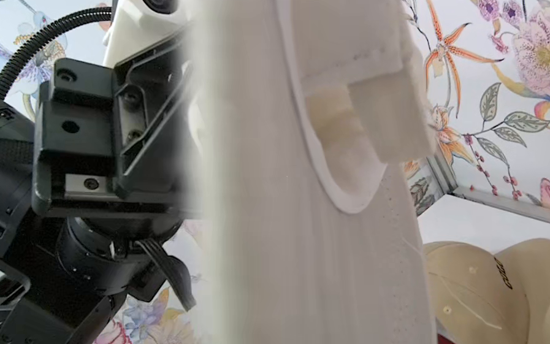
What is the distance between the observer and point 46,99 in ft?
0.687

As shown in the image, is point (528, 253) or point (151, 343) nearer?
point (528, 253)

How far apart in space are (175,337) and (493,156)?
65.7cm

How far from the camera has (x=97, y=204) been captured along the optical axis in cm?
20.2

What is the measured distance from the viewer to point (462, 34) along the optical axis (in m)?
0.594

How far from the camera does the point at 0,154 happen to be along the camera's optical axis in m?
0.253

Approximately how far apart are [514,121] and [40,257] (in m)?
0.598

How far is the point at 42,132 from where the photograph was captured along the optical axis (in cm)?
20.1

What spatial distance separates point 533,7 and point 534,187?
285mm

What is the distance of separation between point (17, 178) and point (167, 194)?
102 millimetres

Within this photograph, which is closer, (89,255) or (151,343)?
(89,255)

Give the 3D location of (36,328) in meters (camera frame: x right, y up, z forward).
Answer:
(-0.130, -0.083, 0.270)

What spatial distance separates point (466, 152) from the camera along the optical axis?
73.7 cm

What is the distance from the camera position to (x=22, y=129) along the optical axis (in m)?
0.268

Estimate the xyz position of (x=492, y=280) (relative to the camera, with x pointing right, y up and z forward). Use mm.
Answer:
(244, -114, 421)

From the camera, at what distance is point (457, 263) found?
1.431ft

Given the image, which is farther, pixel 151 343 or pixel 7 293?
pixel 151 343
